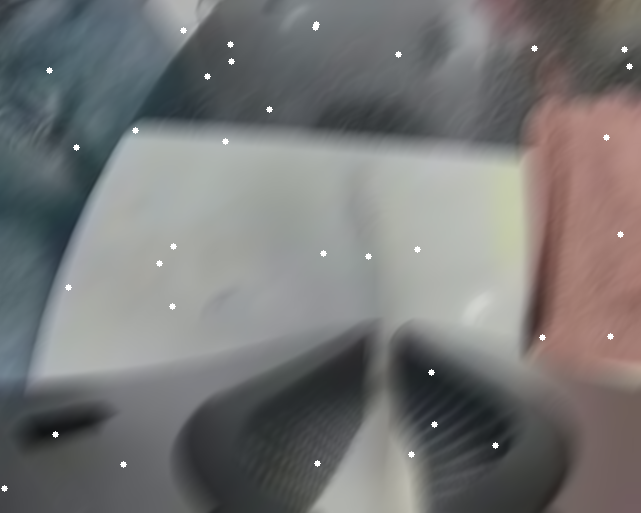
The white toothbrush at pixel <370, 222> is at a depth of 14.9 cm.
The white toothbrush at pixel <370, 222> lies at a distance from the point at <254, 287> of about 6.7 cm.
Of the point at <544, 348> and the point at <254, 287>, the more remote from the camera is the point at <254, 287>.
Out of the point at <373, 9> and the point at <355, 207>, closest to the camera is the point at <355, 207>.
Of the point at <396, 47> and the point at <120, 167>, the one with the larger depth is the point at <120, 167>.
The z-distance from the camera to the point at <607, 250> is 10.0 cm.
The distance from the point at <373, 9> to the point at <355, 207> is 17.4 cm.
